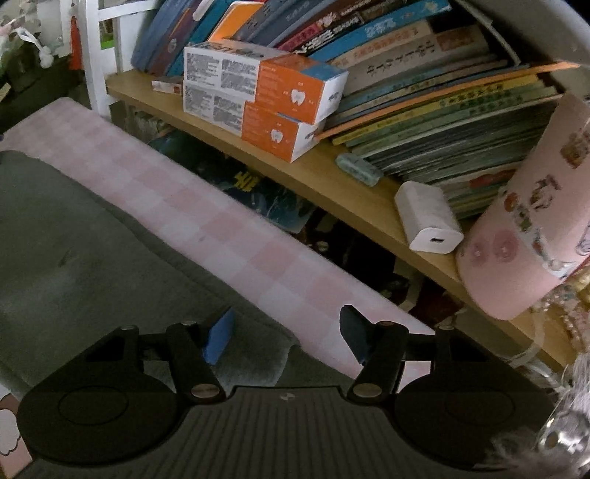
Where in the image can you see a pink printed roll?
[535, 228]

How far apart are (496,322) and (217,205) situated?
261 mm

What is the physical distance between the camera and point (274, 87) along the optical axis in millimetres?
186

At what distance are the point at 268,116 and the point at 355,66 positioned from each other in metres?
0.09

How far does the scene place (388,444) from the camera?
0.124 feet

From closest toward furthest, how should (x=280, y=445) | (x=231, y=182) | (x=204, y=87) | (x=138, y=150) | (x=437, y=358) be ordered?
1. (x=280, y=445)
2. (x=437, y=358)
3. (x=204, y=87)
4. (x=138, y=150)
5. (x=231, y=182)

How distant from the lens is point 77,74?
38.3 cm

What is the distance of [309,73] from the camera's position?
17.3cm

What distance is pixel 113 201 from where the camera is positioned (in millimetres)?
221

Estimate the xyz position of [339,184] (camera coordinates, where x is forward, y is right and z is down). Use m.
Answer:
(0.220, 0.045, -0.049)

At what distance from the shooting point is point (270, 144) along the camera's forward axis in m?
0.22

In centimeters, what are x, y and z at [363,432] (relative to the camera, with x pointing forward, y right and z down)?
(4.2, 1.5, 3.6)

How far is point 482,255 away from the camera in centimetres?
15.6

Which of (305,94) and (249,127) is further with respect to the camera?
(249,127)

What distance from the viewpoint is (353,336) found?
0.11 meters

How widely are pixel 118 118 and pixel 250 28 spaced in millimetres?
268

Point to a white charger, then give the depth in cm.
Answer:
(428, 217), 17.6 cm

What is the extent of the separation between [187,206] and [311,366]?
0.17m

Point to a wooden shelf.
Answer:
(332, 184)

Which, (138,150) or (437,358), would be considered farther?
(138,150)
